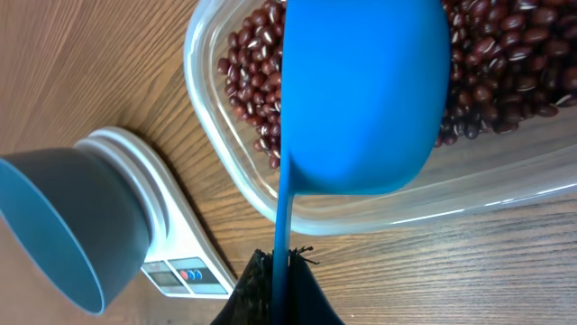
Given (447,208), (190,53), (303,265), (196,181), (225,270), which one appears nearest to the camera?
(303,265)

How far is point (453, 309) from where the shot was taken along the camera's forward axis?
197 mm

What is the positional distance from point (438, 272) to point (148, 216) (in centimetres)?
24.6

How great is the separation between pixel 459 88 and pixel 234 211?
0.209 m

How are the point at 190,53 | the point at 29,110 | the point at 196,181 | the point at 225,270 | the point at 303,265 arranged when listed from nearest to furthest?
the point at 303,265, the point at 190,53, the point at 196,181, the point at 225,270, the point at 29,110

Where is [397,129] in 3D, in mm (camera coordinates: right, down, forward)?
(35, -10, 93)

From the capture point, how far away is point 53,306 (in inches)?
33.98

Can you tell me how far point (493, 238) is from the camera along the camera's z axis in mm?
166

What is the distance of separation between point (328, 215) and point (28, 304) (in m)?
1.090

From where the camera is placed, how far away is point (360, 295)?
235mm

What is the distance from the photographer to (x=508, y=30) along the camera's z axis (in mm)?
103

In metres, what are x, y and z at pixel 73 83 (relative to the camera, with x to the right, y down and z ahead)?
(-0.242, -0.088, 0.329)

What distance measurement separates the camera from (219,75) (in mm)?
139

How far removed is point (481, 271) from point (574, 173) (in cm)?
12.3

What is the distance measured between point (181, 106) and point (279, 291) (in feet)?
0.723

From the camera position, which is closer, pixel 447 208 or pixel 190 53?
pixel 447 208

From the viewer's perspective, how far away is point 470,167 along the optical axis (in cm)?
15.8

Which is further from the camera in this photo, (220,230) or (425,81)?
(220,230)

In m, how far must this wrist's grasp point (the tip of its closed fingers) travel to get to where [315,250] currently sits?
0.153

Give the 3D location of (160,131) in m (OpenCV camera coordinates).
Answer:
(-0.122, -0.029, 0.282)

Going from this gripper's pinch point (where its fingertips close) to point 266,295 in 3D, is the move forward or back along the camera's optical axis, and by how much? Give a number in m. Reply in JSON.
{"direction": "back", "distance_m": 0.030}

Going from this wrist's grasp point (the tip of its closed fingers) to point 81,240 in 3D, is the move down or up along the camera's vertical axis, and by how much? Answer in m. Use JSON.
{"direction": "down", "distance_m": 0.024}

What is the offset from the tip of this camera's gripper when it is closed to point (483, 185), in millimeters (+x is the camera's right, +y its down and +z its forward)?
(65, -27, 0)

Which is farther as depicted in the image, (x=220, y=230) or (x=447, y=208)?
(x=220, y=230)

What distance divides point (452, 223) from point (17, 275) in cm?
111.5

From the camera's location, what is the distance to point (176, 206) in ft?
0.925

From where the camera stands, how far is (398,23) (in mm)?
90
